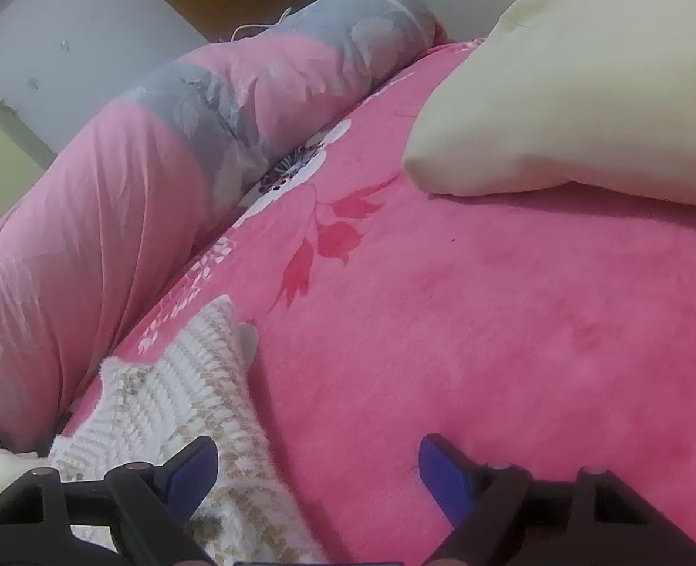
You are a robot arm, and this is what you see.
When the cream pillow located at x=618, y=102 and the spot at pixel x=22, y=464 are compared by camera distance, the farther is the spot at pixel x=22, y=464.
In this image, the depth of the spot at pixel x=621, y=430 is roughly 10.2 centimetres.
Between the bare sheet located at x=559, y=349 and the spot at pixel x=212, y=188, the lens is nearest to the bare sheet located at x=559, y=349.
The distance separating the spot at pixel x=621, y=430 and the cream pillow located at x=618, y=102 is roughly 11.8 centimetres.
